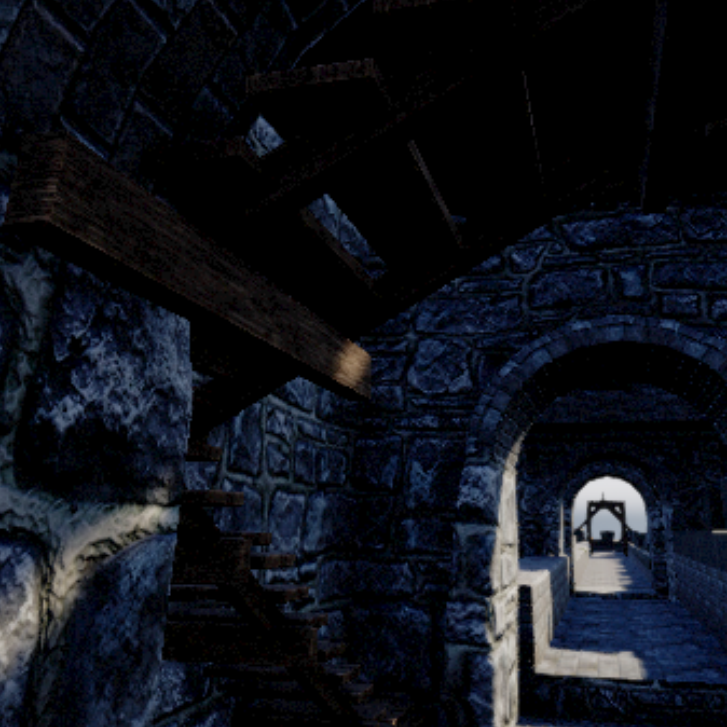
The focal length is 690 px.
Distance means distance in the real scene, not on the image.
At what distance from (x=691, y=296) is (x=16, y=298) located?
7.18m

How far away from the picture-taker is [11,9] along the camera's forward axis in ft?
4.50

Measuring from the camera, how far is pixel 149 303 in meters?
1.85

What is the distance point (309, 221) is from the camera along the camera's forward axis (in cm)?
210

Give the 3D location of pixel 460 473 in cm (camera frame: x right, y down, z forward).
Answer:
(109, 117, 762)

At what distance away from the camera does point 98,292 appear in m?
1.67

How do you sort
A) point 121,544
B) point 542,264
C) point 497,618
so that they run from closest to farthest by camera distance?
point 121,544, point 497,618, point 542,264

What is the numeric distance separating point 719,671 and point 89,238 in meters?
10.0

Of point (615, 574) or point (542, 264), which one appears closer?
point (542, 264)

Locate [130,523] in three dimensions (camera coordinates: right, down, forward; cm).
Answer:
(-55, 37, 178)

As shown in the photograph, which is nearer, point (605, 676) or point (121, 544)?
point (121, 544)

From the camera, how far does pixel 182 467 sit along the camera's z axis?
2.03 m

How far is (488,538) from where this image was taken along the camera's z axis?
7.18m

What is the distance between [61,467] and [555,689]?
338 inches

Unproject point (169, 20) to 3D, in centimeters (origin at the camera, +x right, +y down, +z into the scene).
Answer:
(-47, -85, 169)

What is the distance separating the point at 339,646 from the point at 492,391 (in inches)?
142

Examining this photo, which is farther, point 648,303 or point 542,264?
point 542,264

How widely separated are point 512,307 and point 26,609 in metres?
6.86

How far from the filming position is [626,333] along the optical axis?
7.23 m

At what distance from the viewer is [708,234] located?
7.25m

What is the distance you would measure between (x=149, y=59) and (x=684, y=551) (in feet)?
52.0

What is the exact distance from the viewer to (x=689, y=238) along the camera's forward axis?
24.0 ft

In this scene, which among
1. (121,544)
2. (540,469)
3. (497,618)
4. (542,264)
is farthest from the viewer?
(540,469)
